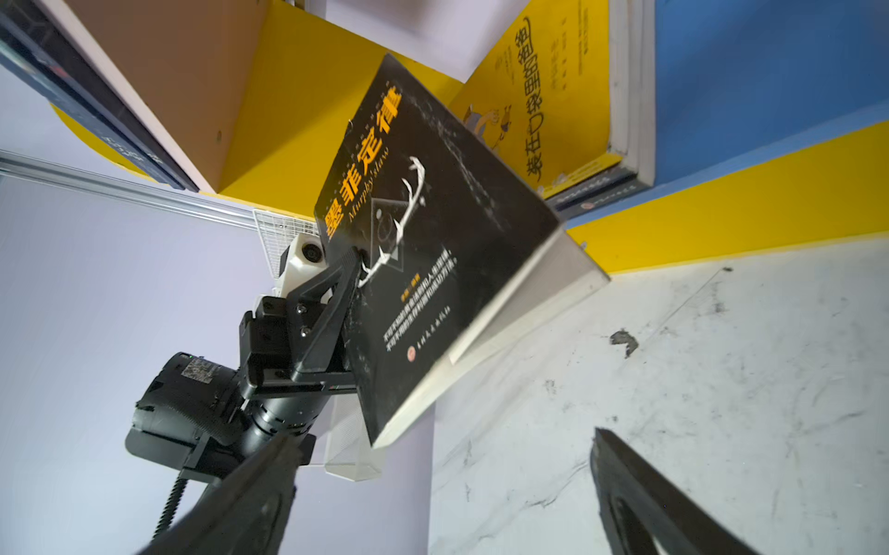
Looking down the gripper's axis, the fingertips are behind the yellow book at column 554, row 95 by 6.2 inches.
The side-to-side move that centers the gripper on the yellow book at column 554, row 95 is 3.0 inches right.
